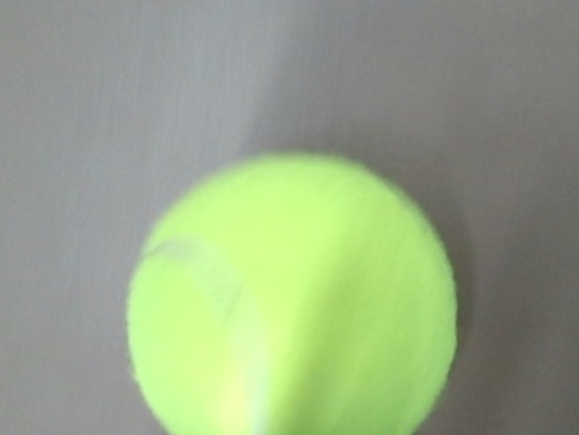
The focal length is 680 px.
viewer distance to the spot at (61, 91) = 17.7 centimetres.
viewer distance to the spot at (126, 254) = 17.9 centimetres.
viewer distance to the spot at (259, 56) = 17.1 centimetres.
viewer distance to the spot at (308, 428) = 12.4 centimetres.
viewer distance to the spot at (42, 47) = 17.6 centimetres.
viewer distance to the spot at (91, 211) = 17.9 centimetres.
